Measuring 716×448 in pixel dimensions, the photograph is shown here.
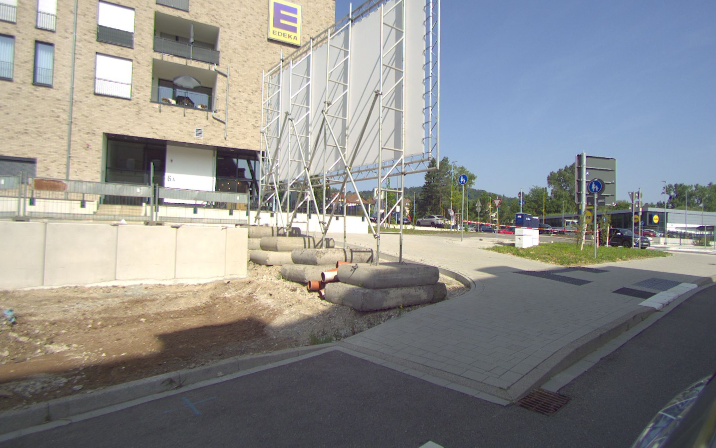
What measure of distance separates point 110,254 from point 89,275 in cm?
44

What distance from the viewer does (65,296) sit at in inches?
240

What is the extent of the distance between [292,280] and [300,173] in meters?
3.23

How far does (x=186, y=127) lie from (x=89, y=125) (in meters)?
5.31

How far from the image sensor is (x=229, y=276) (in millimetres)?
8198

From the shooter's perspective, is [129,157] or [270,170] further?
[129,157]

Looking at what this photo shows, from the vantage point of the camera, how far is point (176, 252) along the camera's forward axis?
7595 mm

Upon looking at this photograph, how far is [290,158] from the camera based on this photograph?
922 centimetres

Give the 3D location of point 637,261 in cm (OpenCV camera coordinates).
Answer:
(917, 117, 1294)

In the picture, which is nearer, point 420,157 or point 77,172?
point 420,157

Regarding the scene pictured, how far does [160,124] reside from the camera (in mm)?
24679

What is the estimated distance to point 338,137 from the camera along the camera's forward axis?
867 centimetres

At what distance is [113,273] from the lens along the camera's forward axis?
6900 millimetres

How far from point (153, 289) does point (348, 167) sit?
4.12 metres

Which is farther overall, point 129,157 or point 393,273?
point 129,157

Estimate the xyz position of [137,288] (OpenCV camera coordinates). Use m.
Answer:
(-3.92, 1.10, 6.96)

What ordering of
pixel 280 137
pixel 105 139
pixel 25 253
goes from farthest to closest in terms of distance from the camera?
pixel 105 139, pixel 280 137, pixel 25 253

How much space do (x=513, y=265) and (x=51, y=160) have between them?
24956 millimetres

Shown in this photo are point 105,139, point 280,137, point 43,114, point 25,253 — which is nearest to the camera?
point 25,253

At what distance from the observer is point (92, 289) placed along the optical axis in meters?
6.49

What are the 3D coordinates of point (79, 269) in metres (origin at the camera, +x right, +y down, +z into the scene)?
(-4.71, 0.74, 6.60)

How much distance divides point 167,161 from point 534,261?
955 inches

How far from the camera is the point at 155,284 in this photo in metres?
7.21
